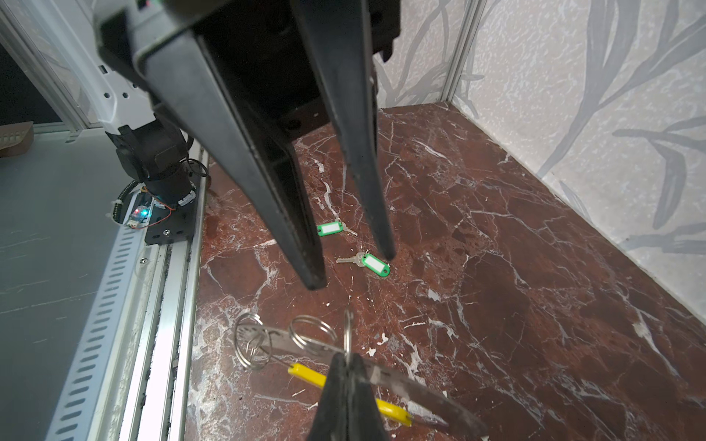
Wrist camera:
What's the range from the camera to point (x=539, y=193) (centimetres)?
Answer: Point (x=539, y=193) has a depth from the camera of 53.1 cm.
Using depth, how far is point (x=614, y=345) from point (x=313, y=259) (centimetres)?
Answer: The estimated distance from point (x=313, y=259) to point (x=614, y=345) is 48.3 cm.
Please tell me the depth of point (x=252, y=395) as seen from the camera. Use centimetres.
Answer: The estimated depth of point (x=252, y=395) from the camera is 28.6 cm.
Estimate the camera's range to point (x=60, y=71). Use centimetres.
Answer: The camera depth at point (x=60, y=71) is 54.1 cm.
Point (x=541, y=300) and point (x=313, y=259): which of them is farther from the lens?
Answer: Looking at point (x=541, y=300) and point (x=313, y=259), the one further back is point (x=541, y=300).
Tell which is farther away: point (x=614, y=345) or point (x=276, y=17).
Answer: In this photo, of point (x=614, y=345) and point (x=276, y=17), the more distant one is point (x=614, y=345).
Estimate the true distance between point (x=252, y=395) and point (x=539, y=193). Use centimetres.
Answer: Measured point to point, point (x=252, y=395) and point (x=539, y=193) are 63.0 cm apart.
